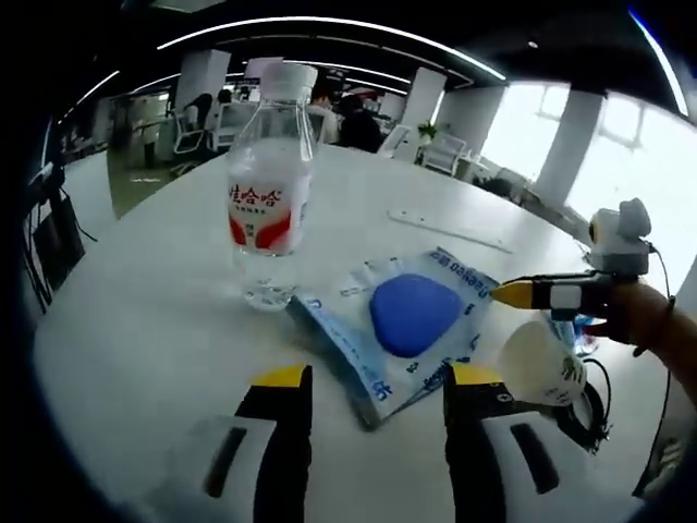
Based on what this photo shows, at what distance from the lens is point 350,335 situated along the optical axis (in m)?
0.162

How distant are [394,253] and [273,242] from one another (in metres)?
0.184

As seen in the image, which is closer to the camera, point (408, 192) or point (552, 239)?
point (408, 192)

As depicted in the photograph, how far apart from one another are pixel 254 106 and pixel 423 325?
280.6 cm

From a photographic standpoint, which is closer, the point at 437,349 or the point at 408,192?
the point at 437,349

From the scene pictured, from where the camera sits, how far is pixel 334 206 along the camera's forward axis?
35.9cm

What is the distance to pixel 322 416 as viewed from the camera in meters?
0.122

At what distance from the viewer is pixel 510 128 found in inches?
110.78

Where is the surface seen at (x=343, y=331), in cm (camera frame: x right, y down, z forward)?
(-1.9, 4.4, 15.8)

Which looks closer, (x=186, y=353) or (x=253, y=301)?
(x=186, y=353)

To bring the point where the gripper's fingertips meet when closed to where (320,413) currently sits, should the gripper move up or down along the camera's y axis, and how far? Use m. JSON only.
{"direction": "down", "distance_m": 0.041}

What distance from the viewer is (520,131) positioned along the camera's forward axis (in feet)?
8.557

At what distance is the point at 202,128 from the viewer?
5.352 feet

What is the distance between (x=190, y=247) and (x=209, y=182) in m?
0.217

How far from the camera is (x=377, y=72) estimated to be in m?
4.096

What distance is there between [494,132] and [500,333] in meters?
4.411

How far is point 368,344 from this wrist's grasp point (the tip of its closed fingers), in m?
0.042

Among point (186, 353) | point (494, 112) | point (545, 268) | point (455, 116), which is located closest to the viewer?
point (186, 353)

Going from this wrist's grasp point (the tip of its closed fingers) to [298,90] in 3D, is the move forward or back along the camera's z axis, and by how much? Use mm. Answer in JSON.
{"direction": "back", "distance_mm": 31}

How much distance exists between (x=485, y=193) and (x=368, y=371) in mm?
979

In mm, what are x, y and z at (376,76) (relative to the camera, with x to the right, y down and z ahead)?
(129, -4705, 4222)

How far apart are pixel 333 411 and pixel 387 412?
0.112 ft

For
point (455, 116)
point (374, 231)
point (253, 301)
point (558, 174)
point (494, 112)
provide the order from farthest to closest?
point (455, 116) > point (494, 112) > point (558, 174) > point (374, 231) > point (253, 301)

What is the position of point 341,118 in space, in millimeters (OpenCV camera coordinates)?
(-271, -1381, 1788)

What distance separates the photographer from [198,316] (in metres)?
0.146

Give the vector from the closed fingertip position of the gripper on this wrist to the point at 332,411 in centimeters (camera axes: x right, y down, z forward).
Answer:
(-2.2, 4.1, 0.3)

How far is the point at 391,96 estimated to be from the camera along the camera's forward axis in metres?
4.465
